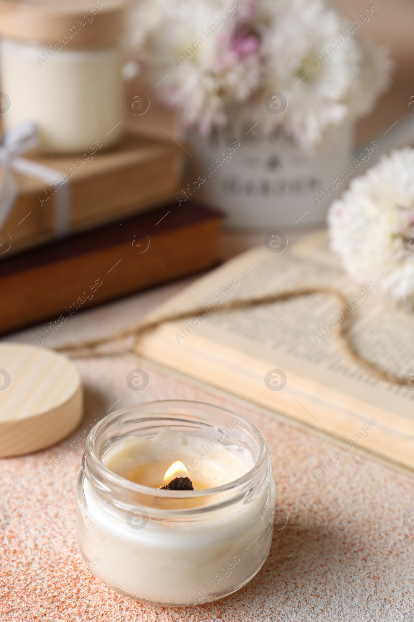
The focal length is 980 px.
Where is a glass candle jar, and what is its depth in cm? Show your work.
Location: (167, 518)
Edge pixels: (173, 604), (177, 400)
Size in the image = √((177 - 173)² + (604 - 400)²) = 204 px
Real size ≈ 6.8 cm
Distance from the camera = focal length × real size / size in the image = 980 × 6.8 / 204 = 32.7 cm
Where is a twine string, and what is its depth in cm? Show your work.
Location: (235, 304)
Edge pixels: (59, 346), (401, 379)
Size in the image = √((401 - 59)² + (379 - 346)²) = 344 px
Real size ≈ 17.0 cm
Distance from the camera = focal length × real size / size in the image = 980 × 17.0 / 344 = 48.4 cm
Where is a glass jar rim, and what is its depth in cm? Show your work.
Location: (133, 487)
Edge pixels: (86, 448), (267, 455)
Size in the image = √((267 - 86)² + (455 - 448)²) = 181 px
Real size ≈ 6.1 cm
Distance from the camera = focal length × real size / size in the image = 980 × 6.1 / 181 = 33.0 cm
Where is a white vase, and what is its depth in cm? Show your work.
Location: (265, 175)
Edge pixels: (187, 171), (346, 179)
Size in the image = √((346 - 187)² + (179 - 171)²) = 159 px
Real size ≈ 9.9 cm
Distance from the camera = focal length × real size / size in the image = 980 × 9.9 / 159 = 61.0 cm
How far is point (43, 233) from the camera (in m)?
0.52
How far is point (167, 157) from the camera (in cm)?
56.6
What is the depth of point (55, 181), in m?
0.51
